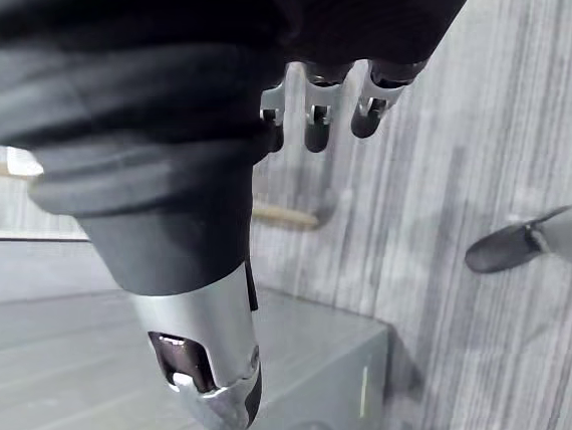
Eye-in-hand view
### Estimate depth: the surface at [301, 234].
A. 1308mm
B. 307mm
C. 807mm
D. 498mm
C.

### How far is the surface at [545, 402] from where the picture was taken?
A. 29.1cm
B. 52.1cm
B.

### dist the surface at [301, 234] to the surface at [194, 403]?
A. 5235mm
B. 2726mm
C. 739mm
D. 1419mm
C.

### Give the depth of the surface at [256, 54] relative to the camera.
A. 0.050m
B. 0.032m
A.

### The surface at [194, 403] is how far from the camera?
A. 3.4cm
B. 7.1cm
B.

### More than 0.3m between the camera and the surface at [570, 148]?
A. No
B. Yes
B.

